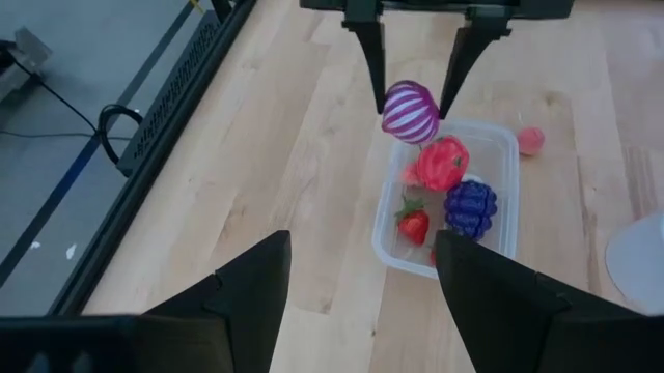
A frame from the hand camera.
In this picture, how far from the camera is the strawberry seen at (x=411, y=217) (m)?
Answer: Around 0.335 meters.
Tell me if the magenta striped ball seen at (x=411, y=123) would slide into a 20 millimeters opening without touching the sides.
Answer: No.
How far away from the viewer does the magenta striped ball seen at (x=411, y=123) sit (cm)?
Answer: Somewhere near 26.8 centimeters.
